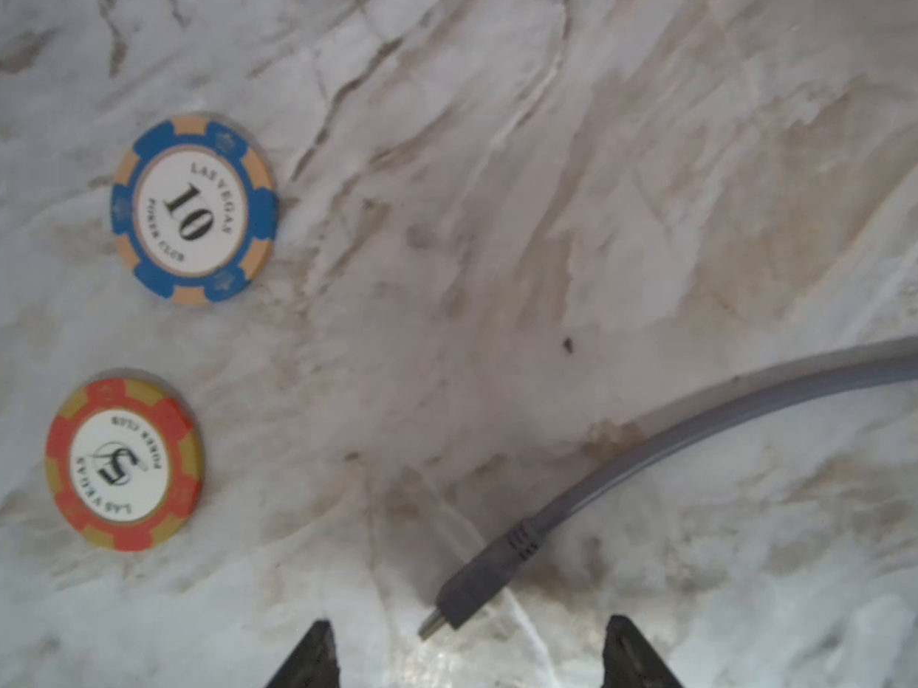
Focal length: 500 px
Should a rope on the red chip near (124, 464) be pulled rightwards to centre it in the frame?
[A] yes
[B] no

A

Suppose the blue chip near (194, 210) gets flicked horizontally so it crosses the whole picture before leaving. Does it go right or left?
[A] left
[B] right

B

